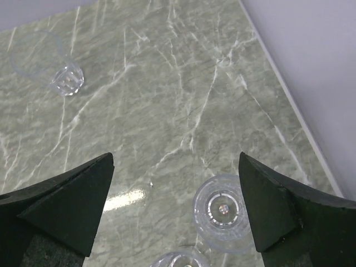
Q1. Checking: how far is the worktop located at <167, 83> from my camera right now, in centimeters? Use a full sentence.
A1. The range from the camera to the worktop located at <167, 83> is 40.0 centimetres.

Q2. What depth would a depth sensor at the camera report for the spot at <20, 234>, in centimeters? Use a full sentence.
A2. The estimated depth of the spot at <20, 234> from the camera is 6.6 centimetres.

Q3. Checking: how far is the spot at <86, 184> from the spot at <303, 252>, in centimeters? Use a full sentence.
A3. Taking depth into account, the spot at <86, 184> and the spot at <303, 252> are 9.7 centimetres apart.

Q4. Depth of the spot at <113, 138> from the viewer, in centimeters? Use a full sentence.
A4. Along the camera's viewing axis, the spot at <113, 138> is 37.9 centimetres out.

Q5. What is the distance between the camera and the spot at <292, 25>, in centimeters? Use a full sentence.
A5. The z-distance from the camera to the spot at <292, 25> is 34.7 centimetres.

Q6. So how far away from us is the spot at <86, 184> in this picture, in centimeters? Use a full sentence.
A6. As far as I can tell, the spot at <86, 184> is 11.0 centimetres from the camera.

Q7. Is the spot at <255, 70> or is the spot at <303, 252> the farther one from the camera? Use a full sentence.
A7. When the spot at <255, 70> and the spot at <303, 252> are compared by camera distance, the farther is the spot at <255, 70>.

